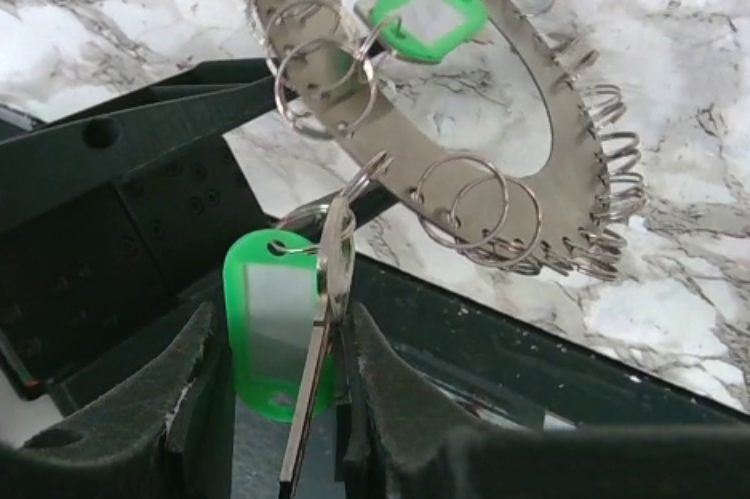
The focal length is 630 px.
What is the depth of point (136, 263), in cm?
18.8
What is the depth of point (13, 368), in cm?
16.6
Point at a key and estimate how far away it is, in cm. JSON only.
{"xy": [335, 274], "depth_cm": 12.7}
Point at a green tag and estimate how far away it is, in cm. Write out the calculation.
Pixel: (271, 290)
Edges: (227, 325), (312, 325)
Span in pixels = 312 − 227 = 85 px
Physical span ≈ 1.7 cm
Distance from the camera = focal length × physical span ÷ span in pixels = 630 × 1.7 ÷ 85 = 12.6 cm
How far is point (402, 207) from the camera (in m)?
0.326
